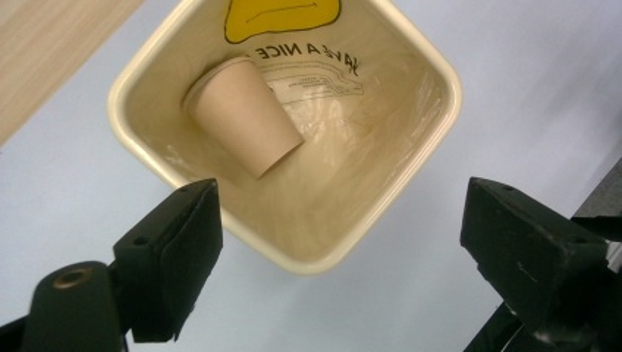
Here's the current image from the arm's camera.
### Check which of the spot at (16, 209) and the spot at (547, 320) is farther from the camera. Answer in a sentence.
Ranking the spot at (16, 209) and the spot at (547, 320) by depth, the farther comes out as the spot at (16, 209).

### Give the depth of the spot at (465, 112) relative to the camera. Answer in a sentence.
Looking through the camera, the spot at (465, 112) is about 0.346 m away.

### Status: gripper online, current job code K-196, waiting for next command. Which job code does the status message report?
The status message reports job code K-196.

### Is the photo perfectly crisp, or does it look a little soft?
The photo looks a little soft and grainy rather than perfectly crisp.

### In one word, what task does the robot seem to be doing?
Cleanup

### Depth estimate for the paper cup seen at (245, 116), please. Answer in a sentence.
The distance from the camera to the paper cup seen at (245, 116) comes out to 0.250 m.

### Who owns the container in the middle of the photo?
Can't tell from the photo.

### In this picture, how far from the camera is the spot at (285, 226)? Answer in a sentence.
The camera sees the spot at (285, 226) at a depth of 0.259 m.

